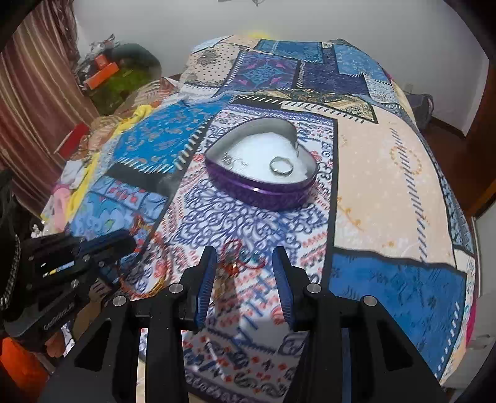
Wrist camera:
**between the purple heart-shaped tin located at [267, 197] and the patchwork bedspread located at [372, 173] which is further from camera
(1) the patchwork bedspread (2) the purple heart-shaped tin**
1

